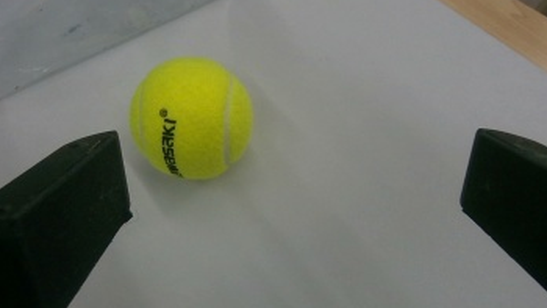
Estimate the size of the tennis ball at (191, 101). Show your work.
Real size ≈ 6.3 cm
Endpoints: (191, 57), (191, 179)
Size in pixels = 179 − 57 = 122 px
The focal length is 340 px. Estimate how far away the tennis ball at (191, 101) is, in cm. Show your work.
Depth = focal length × real size ÷ size in pixels = 340 × 6.3 ÷ 122 = 17.6 cm
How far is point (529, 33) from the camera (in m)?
0.304
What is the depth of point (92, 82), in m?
0.242
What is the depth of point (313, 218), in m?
0.201
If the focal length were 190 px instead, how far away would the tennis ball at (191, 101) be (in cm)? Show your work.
Depth = focal length × real size ÷ size in pixels = 190 × 6.3 ÷ 122 = 9.8 cm
